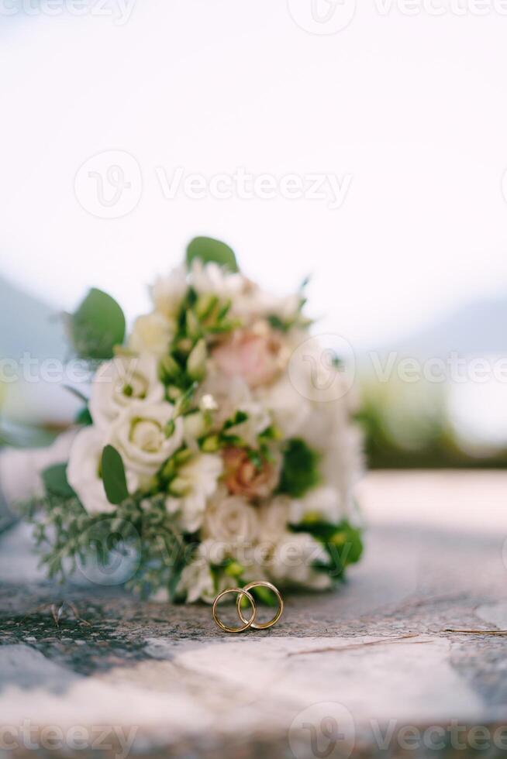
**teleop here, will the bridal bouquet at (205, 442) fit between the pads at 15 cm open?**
No.

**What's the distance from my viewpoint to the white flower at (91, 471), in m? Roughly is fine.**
Approximately 0.65 m.

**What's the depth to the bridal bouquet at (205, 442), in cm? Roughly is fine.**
Approximately 66 cm.

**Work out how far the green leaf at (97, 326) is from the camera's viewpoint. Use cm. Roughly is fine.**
Approximately 70 cm.

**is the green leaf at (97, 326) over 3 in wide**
No.

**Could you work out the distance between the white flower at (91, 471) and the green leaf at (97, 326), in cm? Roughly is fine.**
Approximately 11 cm.

